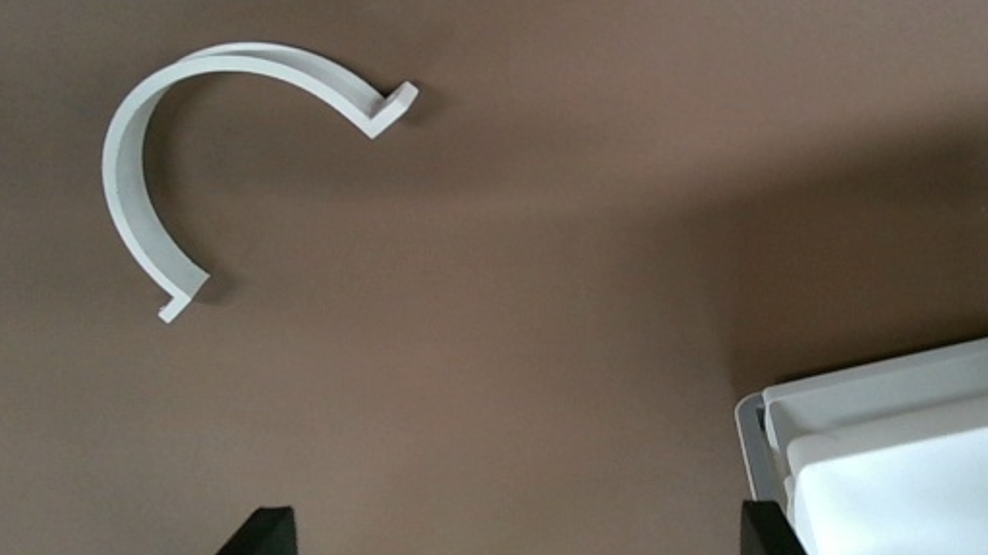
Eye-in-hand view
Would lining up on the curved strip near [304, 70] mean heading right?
nope
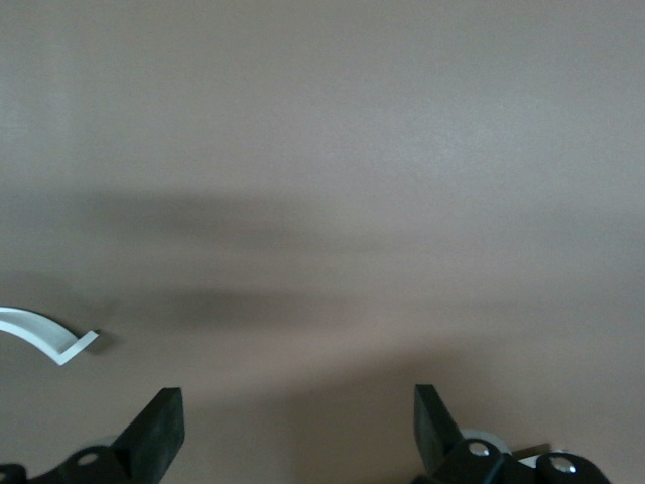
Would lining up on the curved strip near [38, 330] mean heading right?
nope
